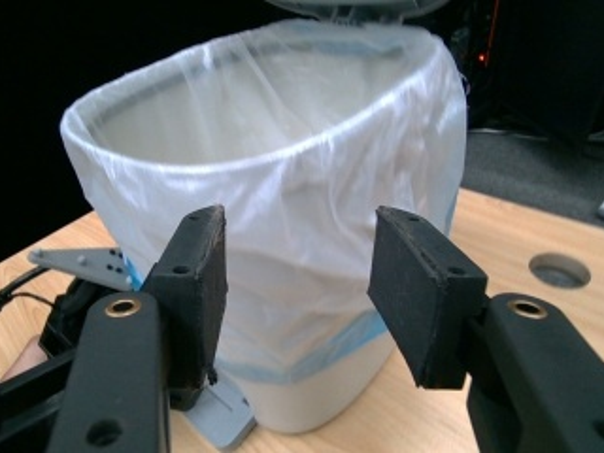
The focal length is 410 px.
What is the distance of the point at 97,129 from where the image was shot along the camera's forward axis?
0.245 metres

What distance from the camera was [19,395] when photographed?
0.200ft

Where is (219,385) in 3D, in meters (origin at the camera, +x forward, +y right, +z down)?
(0.334, -0.068, 0.132)

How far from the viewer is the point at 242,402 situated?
0.318 metres

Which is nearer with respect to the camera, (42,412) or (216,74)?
(42,412)

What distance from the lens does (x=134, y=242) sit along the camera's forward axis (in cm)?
21.1

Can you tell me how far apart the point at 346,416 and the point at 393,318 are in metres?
0.258

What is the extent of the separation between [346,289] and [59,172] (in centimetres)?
116.1

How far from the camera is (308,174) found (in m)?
0.163

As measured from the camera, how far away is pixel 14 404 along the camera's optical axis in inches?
2.38

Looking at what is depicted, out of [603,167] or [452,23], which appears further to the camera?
[452,23]

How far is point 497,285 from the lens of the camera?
408 millimetres

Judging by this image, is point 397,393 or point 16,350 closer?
point 397,393

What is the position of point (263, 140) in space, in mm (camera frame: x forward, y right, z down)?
(370, -36, -78)

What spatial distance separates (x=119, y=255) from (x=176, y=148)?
0.309ft

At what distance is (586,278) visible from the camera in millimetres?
405

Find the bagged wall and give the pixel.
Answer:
(284, 142)

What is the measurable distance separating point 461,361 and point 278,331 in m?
0.139
